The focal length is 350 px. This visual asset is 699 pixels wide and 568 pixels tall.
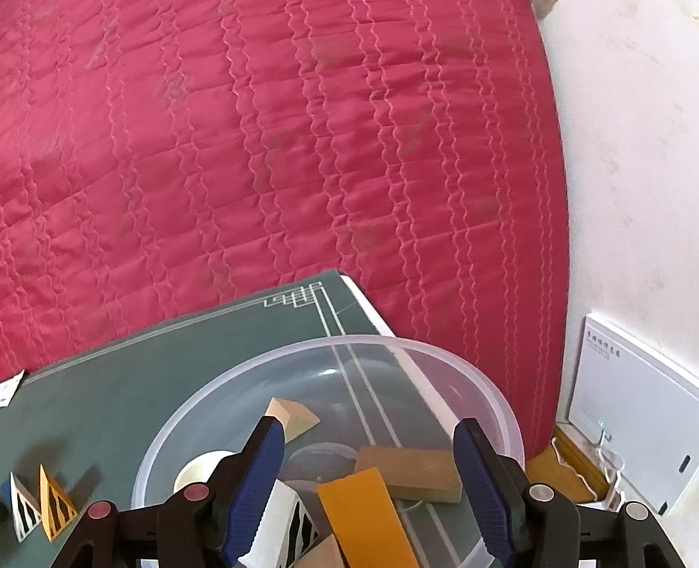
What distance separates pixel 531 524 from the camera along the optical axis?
58 millimetres

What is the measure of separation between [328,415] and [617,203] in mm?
648

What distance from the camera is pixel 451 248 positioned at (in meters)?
0.588

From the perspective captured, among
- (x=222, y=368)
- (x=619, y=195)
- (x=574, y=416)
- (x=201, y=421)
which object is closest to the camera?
(x=201, y=421)

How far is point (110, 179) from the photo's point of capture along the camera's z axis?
1.418ft

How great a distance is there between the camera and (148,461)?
177 millimetres

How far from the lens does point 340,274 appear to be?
54.0cm

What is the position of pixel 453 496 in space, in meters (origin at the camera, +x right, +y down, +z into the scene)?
(0.052, 0.107, 0.148)

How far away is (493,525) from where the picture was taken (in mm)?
63

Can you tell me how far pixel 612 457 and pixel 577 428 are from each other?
0.147m

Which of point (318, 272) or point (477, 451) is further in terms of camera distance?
point (318, 272)

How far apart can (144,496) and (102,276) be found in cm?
44.7

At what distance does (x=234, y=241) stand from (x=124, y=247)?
0.186 m

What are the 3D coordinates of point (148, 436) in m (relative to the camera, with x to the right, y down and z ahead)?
(-0.182, 0.128, 0.252)

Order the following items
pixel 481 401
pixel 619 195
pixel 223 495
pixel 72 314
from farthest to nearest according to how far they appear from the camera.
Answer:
pixel 619 195
pixel 72 314
pixel 481 401
pixel 223 495

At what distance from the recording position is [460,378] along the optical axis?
0.208 m

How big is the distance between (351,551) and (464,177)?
0.569 metres

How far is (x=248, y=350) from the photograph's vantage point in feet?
1.194

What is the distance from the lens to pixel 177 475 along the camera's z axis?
184mm

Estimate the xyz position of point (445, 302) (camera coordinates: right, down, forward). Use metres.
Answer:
(0.171, 0.031, 0.610)

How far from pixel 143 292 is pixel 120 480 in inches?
13.93

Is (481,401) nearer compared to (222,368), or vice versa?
(481,401)
